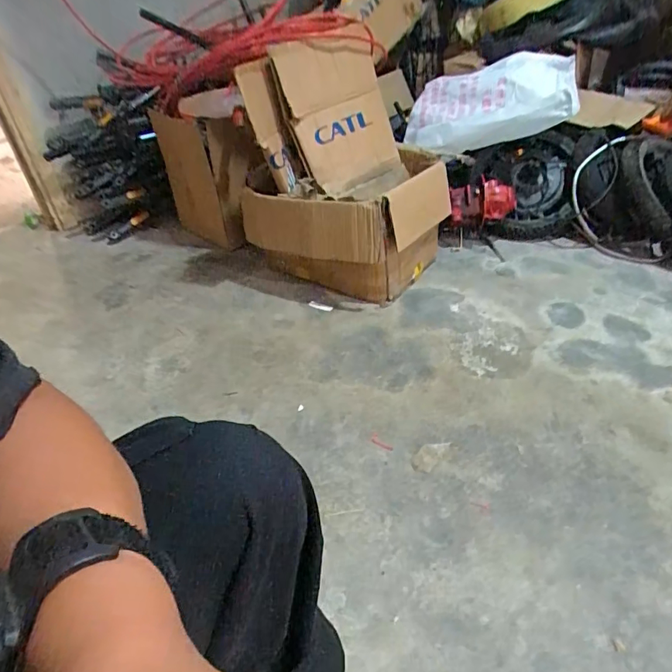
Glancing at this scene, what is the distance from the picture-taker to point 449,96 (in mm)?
1562

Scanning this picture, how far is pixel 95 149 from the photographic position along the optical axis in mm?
1492

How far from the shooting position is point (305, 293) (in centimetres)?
130.4

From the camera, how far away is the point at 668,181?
1366 mm

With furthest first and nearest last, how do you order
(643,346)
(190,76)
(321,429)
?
(190,76), (643,346), (321,429)

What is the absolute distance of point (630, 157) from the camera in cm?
136.1

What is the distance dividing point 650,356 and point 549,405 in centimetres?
31.1

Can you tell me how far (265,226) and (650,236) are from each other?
1123 millimetres

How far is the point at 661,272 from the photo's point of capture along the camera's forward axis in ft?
4.242

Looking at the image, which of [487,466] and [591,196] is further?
[591,196]

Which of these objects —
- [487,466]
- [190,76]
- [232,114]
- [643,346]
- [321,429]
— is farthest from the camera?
[190,76]

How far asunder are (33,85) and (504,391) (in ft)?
5.379

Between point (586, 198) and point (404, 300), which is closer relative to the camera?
point (404, 300)

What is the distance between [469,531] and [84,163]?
5.057 ft

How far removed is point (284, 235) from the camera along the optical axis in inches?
49.57

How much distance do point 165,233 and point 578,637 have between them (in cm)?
150.8

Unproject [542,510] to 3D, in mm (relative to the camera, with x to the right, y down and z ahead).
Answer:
(339, 286, 770)

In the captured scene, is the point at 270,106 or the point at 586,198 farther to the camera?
the point at 586,198

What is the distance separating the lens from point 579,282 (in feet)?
4.098

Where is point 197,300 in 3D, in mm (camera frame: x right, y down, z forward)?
(-379, -97, 1283)

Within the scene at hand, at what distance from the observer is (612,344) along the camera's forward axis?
108.9 centimetres

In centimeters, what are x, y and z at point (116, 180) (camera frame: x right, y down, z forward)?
(-71.3, -50.7, 152.7)

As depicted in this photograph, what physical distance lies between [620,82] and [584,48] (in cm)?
16.8
